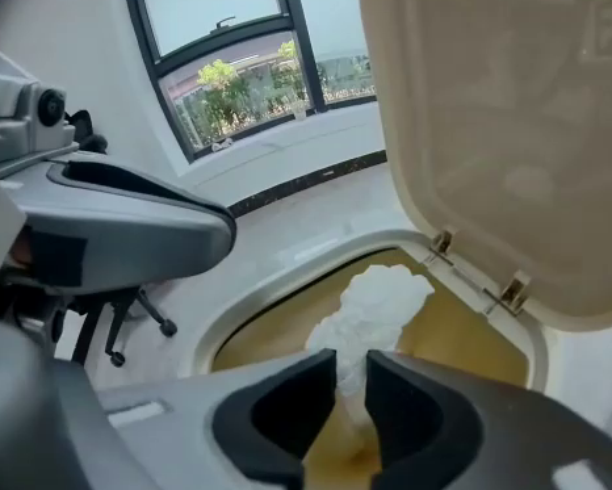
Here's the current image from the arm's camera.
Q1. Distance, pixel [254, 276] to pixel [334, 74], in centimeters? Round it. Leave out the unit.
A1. 143

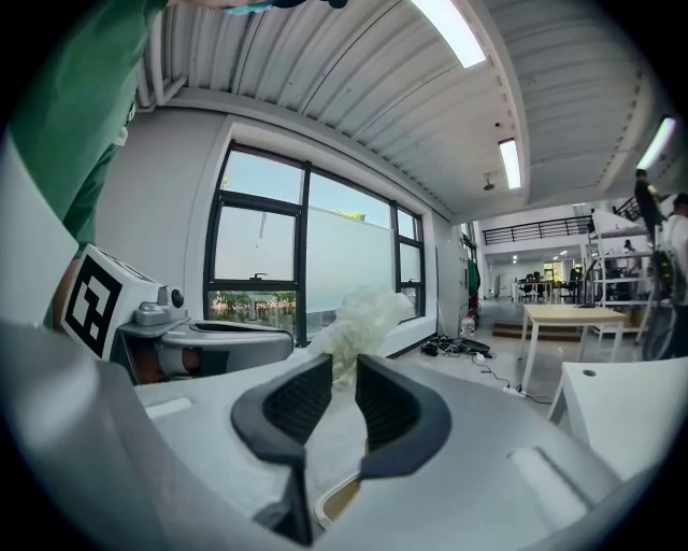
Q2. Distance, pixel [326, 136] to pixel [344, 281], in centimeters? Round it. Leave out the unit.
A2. 178

